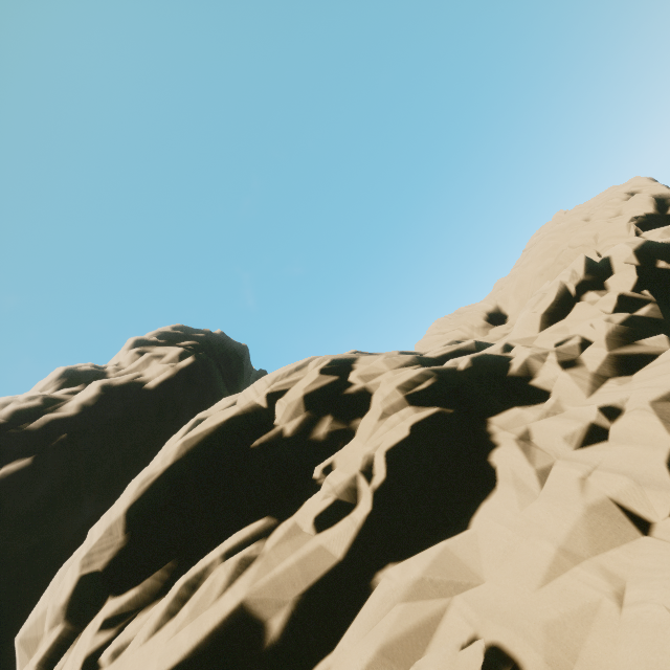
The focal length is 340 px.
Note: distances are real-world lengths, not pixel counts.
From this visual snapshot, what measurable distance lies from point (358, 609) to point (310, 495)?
11.3 ft

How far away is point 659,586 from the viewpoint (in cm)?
558

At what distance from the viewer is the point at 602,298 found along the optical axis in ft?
47.3

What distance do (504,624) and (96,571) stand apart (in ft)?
35.5

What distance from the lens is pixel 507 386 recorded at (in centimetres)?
1218

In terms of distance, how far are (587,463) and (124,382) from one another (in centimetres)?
3276

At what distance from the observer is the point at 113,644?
8.35 m

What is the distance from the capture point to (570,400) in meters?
10.8

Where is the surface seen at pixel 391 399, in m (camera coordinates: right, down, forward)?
(2.02, 2.32, 12.05)

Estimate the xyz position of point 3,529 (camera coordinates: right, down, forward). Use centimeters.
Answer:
(-2007, 1177, 2030)

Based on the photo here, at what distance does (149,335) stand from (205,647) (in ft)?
134

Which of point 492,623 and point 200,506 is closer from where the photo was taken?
point 492,623

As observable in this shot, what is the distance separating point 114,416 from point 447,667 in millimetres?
29159

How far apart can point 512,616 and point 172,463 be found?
413 inches

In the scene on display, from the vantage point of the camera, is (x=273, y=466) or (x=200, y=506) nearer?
(x=200, y=506)

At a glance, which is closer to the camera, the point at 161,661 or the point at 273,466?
the point at 161,661

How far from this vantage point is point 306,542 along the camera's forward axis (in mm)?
9297

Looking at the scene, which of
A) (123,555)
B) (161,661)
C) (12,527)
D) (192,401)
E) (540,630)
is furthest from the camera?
(192,401)

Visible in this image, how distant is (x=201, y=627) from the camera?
7.63 metres

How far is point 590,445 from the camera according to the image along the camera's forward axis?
9203 mm

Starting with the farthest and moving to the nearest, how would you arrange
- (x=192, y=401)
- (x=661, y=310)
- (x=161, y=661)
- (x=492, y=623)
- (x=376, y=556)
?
(x=192, y=401), (x=661, y=310), (x=376, y=556), (x=161, y=661), (x=492, y=623)

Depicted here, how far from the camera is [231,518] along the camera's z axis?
35.5 feet

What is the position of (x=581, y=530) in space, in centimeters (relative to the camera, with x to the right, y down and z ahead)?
(539, 427, 733)
